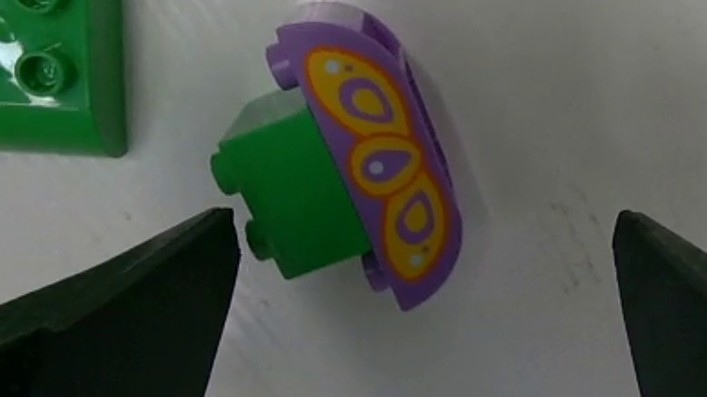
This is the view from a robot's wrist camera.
estimated depth of the green lego at (22,31) - 14 cm
required lateral move for the green lego at (22,31) - left
